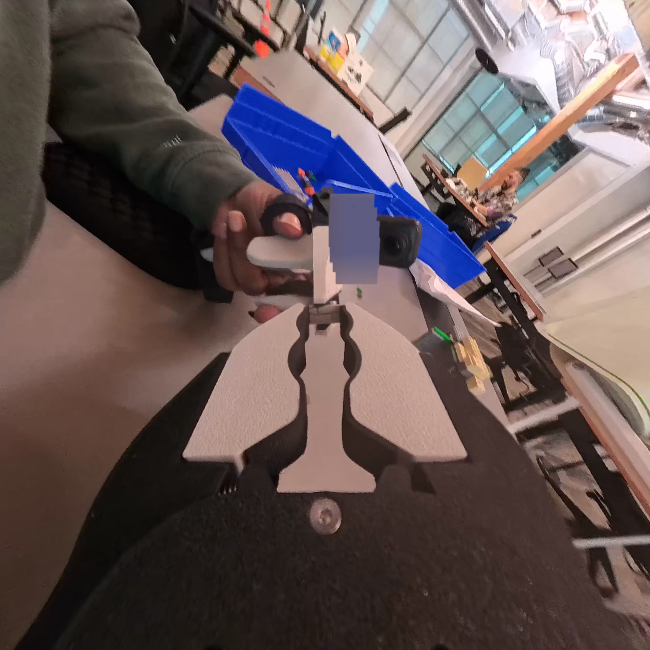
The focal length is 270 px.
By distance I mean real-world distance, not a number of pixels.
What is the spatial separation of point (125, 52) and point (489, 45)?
744.3 cm

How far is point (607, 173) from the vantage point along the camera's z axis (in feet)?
13.442

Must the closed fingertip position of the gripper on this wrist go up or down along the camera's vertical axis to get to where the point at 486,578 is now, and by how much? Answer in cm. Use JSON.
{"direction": "down", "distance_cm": 4.8}

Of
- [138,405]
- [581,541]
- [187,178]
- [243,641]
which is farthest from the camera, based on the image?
[581,541]

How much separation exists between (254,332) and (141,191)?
0.270 m

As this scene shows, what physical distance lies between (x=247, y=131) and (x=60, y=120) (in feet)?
0.927

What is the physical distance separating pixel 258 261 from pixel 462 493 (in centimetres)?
14.6

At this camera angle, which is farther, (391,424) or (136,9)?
(136,9)

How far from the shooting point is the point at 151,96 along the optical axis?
0.255 m

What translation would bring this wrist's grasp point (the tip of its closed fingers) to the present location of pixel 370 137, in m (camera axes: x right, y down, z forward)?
(0.223, -0.901, 1.183)

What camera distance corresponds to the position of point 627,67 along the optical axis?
3.048m

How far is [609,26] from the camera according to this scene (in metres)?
2.761

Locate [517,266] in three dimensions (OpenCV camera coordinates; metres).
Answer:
(3.350, -1.009, 4.739)

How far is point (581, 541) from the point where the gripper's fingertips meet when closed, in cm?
43.3

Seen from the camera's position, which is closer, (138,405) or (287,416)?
(287,416)

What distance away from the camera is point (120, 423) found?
0.571ft

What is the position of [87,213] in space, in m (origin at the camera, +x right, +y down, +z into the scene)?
(-0.200, -0.094, 0.230)

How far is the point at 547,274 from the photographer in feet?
14.922

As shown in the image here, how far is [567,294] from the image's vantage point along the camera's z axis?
431.4cm

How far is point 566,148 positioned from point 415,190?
605.8 cm

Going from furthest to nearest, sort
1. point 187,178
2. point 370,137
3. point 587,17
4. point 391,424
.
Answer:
point 587,17 → point 370,137 → point 187,178 → point 391,424

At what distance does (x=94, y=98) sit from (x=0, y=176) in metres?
0.134

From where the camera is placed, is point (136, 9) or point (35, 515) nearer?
point (35, 515)

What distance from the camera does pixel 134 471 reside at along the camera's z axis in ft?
0.198

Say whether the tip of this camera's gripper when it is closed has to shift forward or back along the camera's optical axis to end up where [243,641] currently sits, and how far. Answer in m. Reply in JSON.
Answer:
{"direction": "back", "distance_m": 0.107}

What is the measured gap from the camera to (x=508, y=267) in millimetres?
1984

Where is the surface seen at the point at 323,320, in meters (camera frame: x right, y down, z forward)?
(-0.001, -0.002, 0.139)
